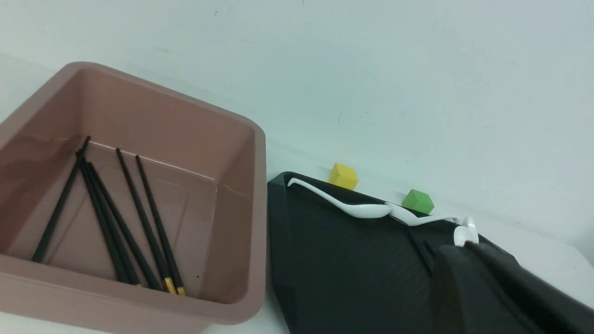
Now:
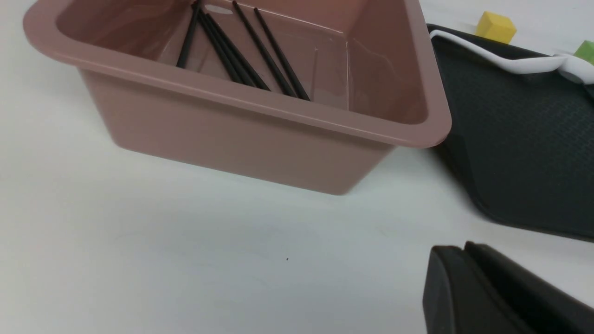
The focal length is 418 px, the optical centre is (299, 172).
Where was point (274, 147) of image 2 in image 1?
[122, 316]
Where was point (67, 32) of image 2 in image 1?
out of view
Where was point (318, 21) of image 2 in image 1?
[193, 169]
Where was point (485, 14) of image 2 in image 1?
[335, 165]
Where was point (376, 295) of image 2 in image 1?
out of view
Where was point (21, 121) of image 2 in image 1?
out of view
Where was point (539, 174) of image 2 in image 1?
[358, 313]
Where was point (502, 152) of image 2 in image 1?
[331, 294]
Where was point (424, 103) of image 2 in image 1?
[247, 280]
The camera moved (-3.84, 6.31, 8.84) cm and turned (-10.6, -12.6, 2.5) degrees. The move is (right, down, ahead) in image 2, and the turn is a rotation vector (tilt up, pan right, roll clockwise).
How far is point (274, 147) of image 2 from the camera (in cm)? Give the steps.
In image 1: (122, 316)
Lens distortion: small
Corrected for the turn = (122, 316) rotated by (10.6, 12.6, -2.5) degrees = (232, 232)
Disparity in y = 232 − 147 = 85 px
Pixels from centre = 232 − 172 = 60 px
Depth = (focal length × move down − pixels from centre × move ahead) / disparity = (418 × 6.31 − 60 × 8.84) / 85 = (2637.58 − 530.4) / 85 = 2107.18 / 85 = 24.8 cm
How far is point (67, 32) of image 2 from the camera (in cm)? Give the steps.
In image 1: out of view, so can't triangulate
Depth ≈ 21.8 cm
